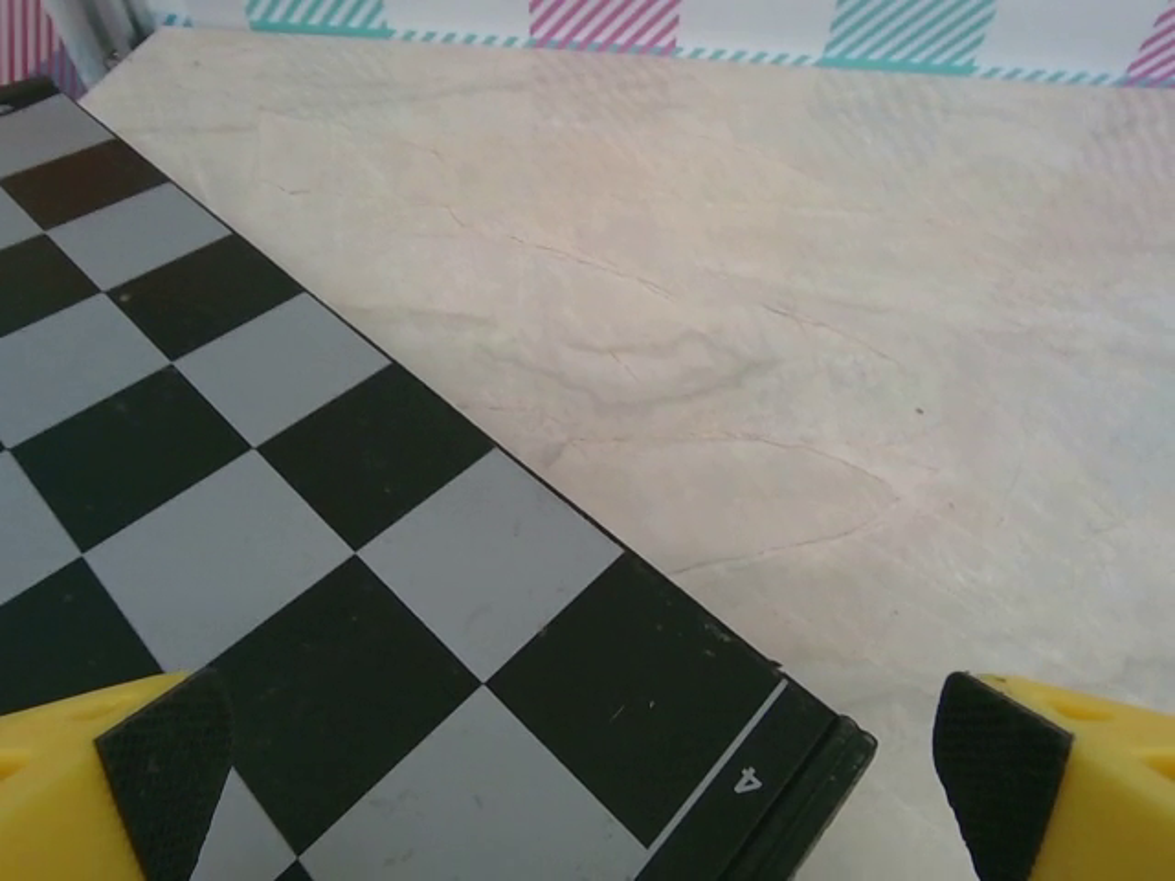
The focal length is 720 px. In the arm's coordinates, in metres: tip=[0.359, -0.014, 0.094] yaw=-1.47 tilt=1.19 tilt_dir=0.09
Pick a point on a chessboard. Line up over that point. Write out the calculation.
Chessboard: at (274, 551)
Going straight down, the gripper lands at: (573, 801)
Error right in the picture ≈ -0.063 m
Error up in the picture ≈ 0.049 m
Picture right, in the arm's axes = (cos(yaw), sin(yaw)) = (cos(-1.47), sin(-1.47)) = (0.101, -0.995)
Picture up, in the arm's axes = (-sin(yaw), cos(yaw)) = (0.995, 0.101)
Move = error right × picture right + error up × picture up = -0.063 × (0.101, -0.995) + 0.049 × (0.995, 0.101) = (0.042, 0.068) m
Goal = tip + move = (0.359, -0.014) + (0.042, 0.068) = (0.401, 0.054) m
Distance to move = √(0.042² + 0.068²) = 0.080 m
Lined up before moving (within 0.02 m)? 0.080 ≥ 0.02, so no
